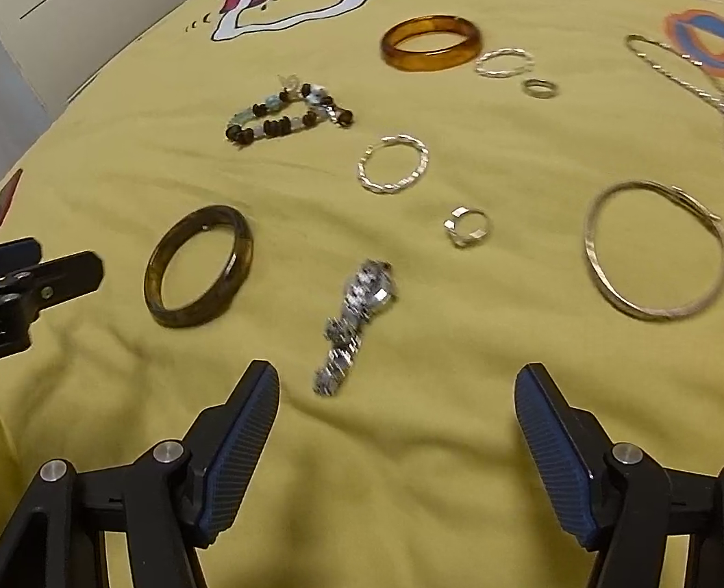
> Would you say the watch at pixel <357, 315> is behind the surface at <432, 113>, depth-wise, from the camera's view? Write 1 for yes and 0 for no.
0
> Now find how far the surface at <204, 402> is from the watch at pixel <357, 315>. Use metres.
0.080 m.
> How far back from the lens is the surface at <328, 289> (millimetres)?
186 mm.
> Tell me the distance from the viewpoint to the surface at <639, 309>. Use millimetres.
135 mm.
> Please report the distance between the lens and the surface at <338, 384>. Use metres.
0.160 m.
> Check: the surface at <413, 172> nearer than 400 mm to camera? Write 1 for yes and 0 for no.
1
